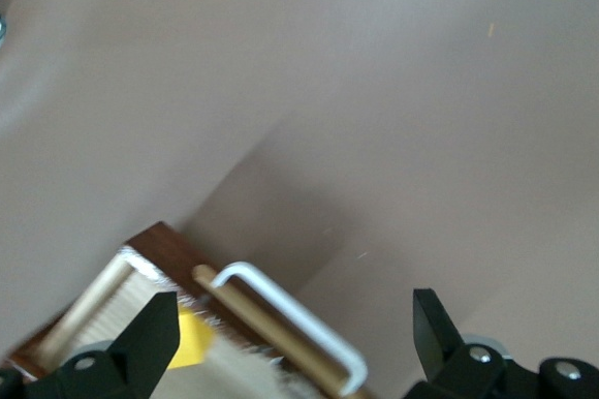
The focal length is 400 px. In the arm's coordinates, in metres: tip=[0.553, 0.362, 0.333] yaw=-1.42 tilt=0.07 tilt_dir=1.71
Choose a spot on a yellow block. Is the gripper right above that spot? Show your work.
Yellow block: pixel (197, 336)
Where the gripper would land: (331, 170)
Gap right in the image ≈ -0.109 m
Gap up in the image ≈ -0.121 m
Image right, in the arm's axes = (cos(yaw), sin(yaw)) = (cos(-1.42), sin(-1.42)) = (0.150, -0.989)
Image up, in the arm's axes = (-sin(yaw), cos(yaw)) = (0.989, 0.150)
Move = gap right * image right + gap up * image up = -0.109 * (0.150, -0.989) + (-0.121) * (0.989, 0.150) = (-0.136, 0.090) m
New position = tip + move = (0.553, 0.362) + (-0.136, 0.090) = (0.417, 0.452) m
Length of the move = sqrt((-0.136)^2 + 0.090^2) = 0.163 m
Lined up (within 0.02 m)? 0.163 >= 0.02, so no
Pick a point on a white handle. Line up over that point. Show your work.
White handle: pixel (301, 316)
Where the gripper would land: (331, 170)
Gap right in the image ≈ -0.020 m
Gap up in the image ≈ -0.108 m
Image right, in the arm's axes = (cos(yaw), sin(yaw)) = (cos(-1.42), sin(-1.42)) = (0.150, -0.989)
Image up, in the arm's axes = (-sin(yaw), cos(yaw)) = (0.989, 0.150)
Move = gap right * image right + gap up * image up = -0.020 * (0.150, -0.989) + (-0.108) * (0.989, 0.150) = (-0.110, 0.004) m
New position = tip + move = (0.553, 0.362) + (-0.110, 0.004) = (0.443, 0.366) m
Length of the move = sqrt((-0.110)^2 + 0.004^2) = 0.110 m
Lined up before moving (within 0.02 m)? 0.110 >= 0.02, so no
